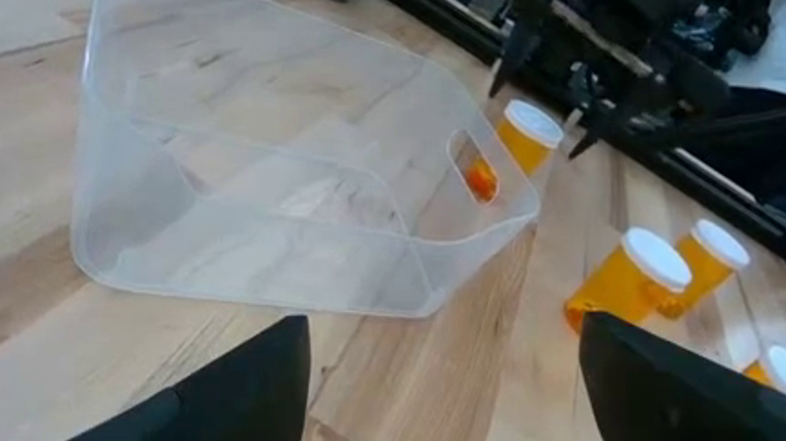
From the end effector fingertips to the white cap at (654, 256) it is 0.265 m.
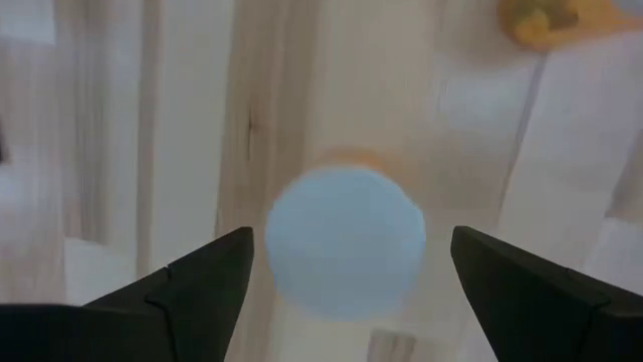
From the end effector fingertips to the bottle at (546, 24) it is 0.110 m.
